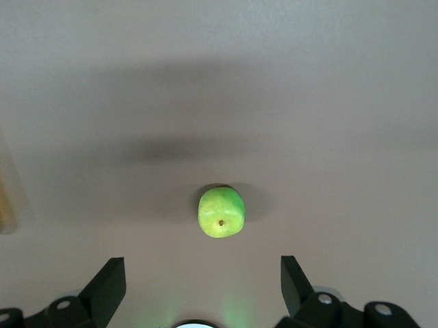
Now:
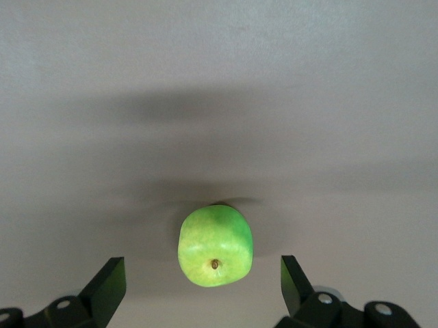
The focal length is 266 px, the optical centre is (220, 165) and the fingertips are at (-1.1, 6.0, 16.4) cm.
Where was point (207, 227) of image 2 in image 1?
[217, 200]
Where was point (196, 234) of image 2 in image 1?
[210, 204]
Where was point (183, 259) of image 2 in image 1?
[202, 219]
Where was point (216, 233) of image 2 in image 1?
[223, 204]
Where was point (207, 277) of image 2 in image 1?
[216, 231]
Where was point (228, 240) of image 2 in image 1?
[230, 208]
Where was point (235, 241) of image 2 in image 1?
[234, 209]
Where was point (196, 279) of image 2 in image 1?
[209, 232]
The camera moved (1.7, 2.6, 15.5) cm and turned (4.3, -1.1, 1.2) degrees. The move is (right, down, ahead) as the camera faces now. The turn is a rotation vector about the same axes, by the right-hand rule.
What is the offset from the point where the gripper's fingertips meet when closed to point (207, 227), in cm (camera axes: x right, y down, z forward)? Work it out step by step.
In image 1: (217, 200)
Lens distortion: small
Corrected for the turn = (217, 200) rotated by (-4.3, 1.1, -1.2) degrees = (223, 221)
Parallax in x = 223 - 207 = 16 px
Pixels from centre = 223 - 220 = 3 px
Depth = (focal length * move right - pixels from centre * move ahead) / parallax = (266 * 1.7 - 3 * 15.5) / 16 = (452.2 - 46.5) / 16 = 405.7 / 16 = 25.4 cm
Right of the camera = (x - centre x) * depth / focal length = (207 - 220) * 25.4 / 266 = -1.2 cm
Down from the camera = (y - centre y) * depth / focal length = (227 - 165) * 25.4 / 266 = 5.9 cm
From the fingertips = (right, down, depth) - fingertips = (-1.2, 5.9, 25.4) - (-1.1, 6.0, 16.4) = (-0.1, -0.1, 9.0) cm
Between the fingers? no
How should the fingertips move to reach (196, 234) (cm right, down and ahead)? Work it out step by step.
In image 1: (210, 204)
Lens distortion: small
Corrected for the turn = (210, 204) rotated by (-4.3, 1.1, -1.2) degrees = (216, 225)
Parallax in x = 216 - 196 = 20 px
Pixels from centre = 216 - 220 = -4 px
Depth = (focal length * move right - pixels from centre * move ahead) / parallax = (266 * 1.7 - (-4) * 15.5) / 20 = (452.2 - (-62)) / 20 = 514.2 / 20 = 25.7 cm
Right of the camera = (x - centre x) * depth / focal length = (196 - 220) * 25.7 / 266 = -2.3 cm
Down from the camera = (y - centre y) * depth / focal length = (234 - 165) * 25.7 / 266 = 6.7 cm
From the fingertips = (right, down, depth) - fingertips = (-2.3, 6.7, 25.7) - (-1.1, 6.0, 16.4) = (-1.2, 0.7, 9.3) cm
Between the fingers? no
